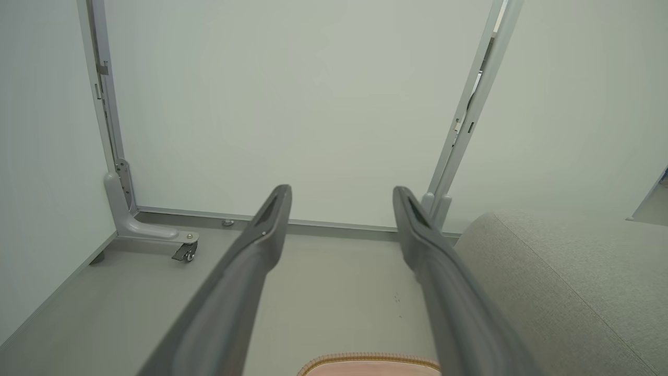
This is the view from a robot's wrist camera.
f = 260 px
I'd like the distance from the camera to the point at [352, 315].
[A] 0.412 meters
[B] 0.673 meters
[B] 0.673 meters

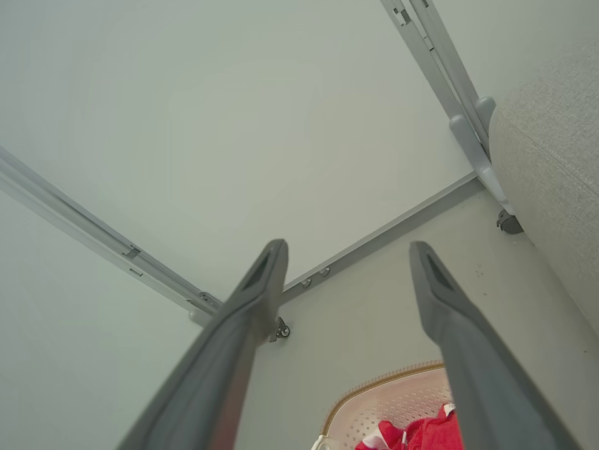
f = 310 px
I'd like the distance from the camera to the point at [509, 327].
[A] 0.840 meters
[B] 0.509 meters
[B] 0.509 meters

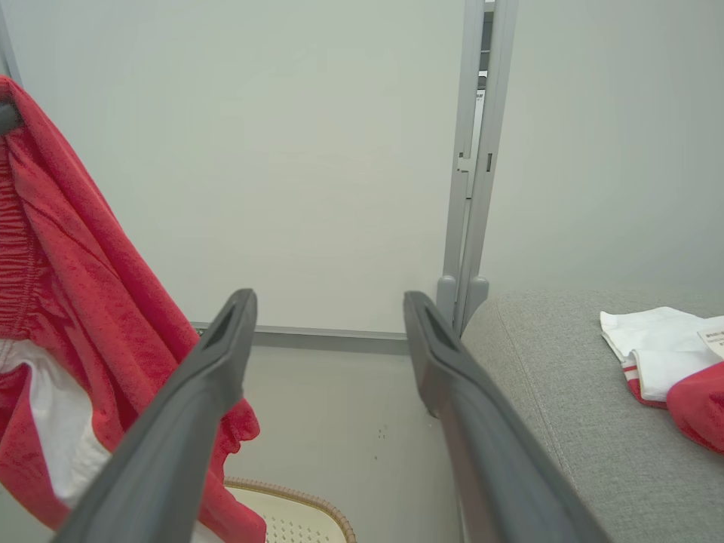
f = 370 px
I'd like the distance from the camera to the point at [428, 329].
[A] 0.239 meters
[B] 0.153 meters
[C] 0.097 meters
[C] 0.097 meters

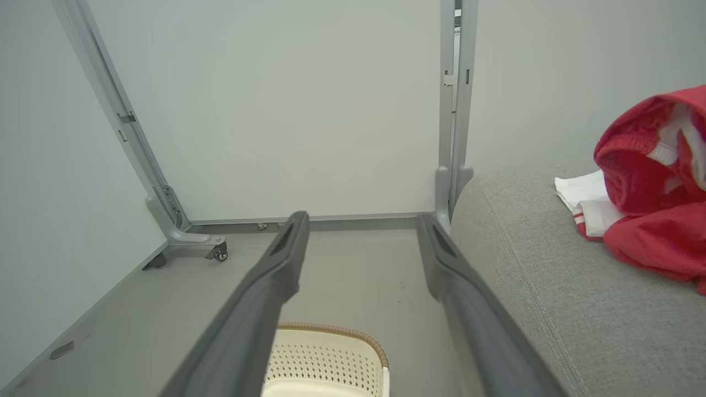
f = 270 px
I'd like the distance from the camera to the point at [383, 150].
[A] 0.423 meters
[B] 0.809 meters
[B] 0.809 meters

